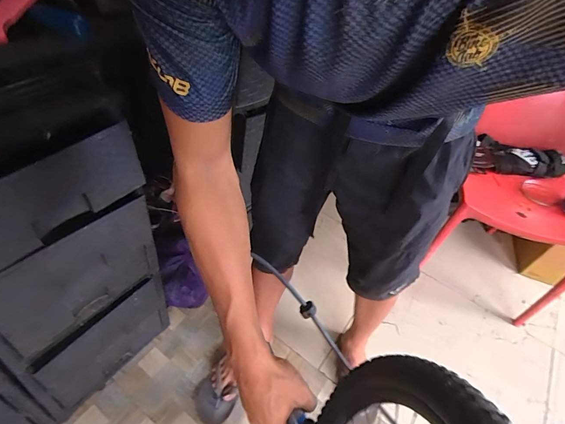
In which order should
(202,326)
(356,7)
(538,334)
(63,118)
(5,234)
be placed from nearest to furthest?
(356,7), (5,234), (63,118), (202,326), (538,334)

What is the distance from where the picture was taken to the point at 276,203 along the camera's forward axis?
2.196 ft

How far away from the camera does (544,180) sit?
3.656ft

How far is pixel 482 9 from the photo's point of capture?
0.698ft

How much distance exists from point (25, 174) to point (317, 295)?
101.0 cm

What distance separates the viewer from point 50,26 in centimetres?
41.4

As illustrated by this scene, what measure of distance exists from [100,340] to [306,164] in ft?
2.107

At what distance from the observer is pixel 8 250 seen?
0.452m

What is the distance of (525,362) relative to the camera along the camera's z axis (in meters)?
1.196

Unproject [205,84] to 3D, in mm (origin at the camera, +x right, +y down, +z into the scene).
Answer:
(-69, -114, 296)

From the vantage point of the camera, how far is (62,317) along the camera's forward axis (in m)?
0.677

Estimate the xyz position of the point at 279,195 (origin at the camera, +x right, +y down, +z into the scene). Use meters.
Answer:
(-0.006, -0.031, 0.655)

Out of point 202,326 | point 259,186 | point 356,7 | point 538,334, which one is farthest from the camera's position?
point 538,334

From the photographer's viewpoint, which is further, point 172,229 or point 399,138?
point 172,229

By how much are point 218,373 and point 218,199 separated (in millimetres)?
751

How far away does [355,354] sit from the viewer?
99.2 cm

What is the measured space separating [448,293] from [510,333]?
227mm

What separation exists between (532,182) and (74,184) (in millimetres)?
1267

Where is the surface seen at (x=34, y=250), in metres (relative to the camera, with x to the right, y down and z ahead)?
(-0.379, 0.059, 0.492)

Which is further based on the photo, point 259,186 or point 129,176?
point 259,186

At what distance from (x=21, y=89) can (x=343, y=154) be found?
1.647 ft

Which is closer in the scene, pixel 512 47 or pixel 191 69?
pixel 512 47

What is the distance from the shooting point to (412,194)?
585mm
